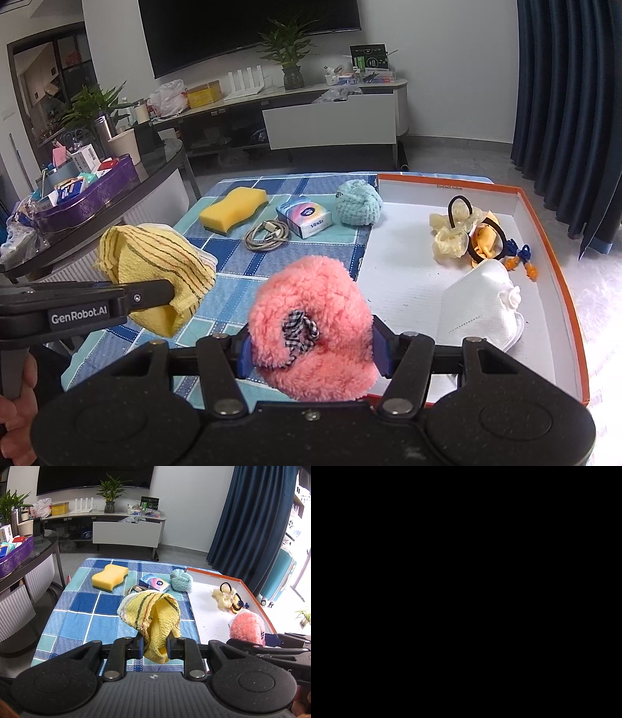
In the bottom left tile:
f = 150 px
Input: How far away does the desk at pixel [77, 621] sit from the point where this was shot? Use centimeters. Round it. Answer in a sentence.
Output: The desk at pixel [77, 621] lies at roughly 25cm from the camera.
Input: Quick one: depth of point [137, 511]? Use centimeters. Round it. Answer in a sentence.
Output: The depth of point [137, 511] is 105cm.
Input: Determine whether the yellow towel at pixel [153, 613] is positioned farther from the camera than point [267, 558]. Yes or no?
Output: no
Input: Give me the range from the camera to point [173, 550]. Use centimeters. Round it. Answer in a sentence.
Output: Point [173, 550] lies at roughly 156cm from the camera.
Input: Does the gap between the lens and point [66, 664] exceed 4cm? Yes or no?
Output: yes
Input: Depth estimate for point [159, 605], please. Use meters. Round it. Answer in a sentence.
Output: The distance between the lens and point [159, 605] is 0.13m.
